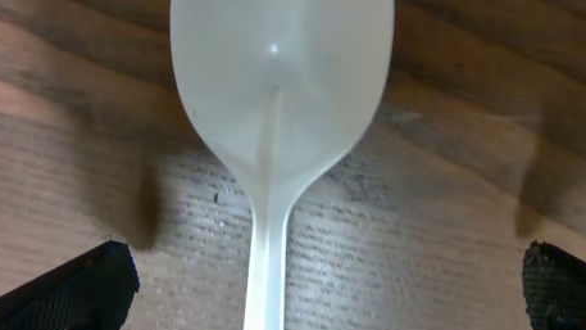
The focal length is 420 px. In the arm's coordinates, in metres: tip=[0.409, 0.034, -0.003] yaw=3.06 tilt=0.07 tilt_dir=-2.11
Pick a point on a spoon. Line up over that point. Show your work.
Spoon: pixel (282, 19)
Where the gripper would land: (318, 241)
Gap right in the image ≈ -0.007 m
Gap up in the image ≈ 0.056 m
Image right, in the arm's axes = (cos(yaw), sin(yaw)) = (cos(3.06), sin(3.06)) = (-0.997, 0.082)
Image up, in the arm's axes = (-sin(yaw), cos(yaw)) = (-0.082, -0.997)
Move = gap right × image right + gap up × image up = -0.007 × (-0.997, 0.082) + 0.056 × (-0.082, -0.997) = (0.002, -0.056) m
Goal = tip + move = (0.409, 0.034) + (0.002, -0.056) = (0.411, -0.022) m
Length of the move = √(0.002² + (-0.056)²) = 0.056 m
Lined up already (within 0.02 m)? 0.056 ≥ 0.02, so no
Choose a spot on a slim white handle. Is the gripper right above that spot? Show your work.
Slim white handle: pixel (267, 248)
Where the gripper would land: (318, 241)
Gap right in the image ≈ -0.012 m
Gap up in the image ≈ 0.002 m
Image right, in the arm's axes = (cos(yaw), sin(yaw)) = (cos(3.06), sin(3.06)) = (-0.997, 0.082)
Image up, in the arm's axes = (-sin(yaw), cos(yaw)) = (-0.082, -0.997)
Move = gap right × image right + gap up × image up = -0.012 × (-0.997, 0.082) + 0.002 × (-0.082, -0.997) = (0.012, -0.003) m
Goal = tip + move = (0.409, 0.034) + (0.012, -0.003) = (0.421, 0.031) m
Length of the move = √(0.012² + (-0.003)²) = 0.012 m
Lined up (within 0.02 m)? 0.012 < 0.02, so yes
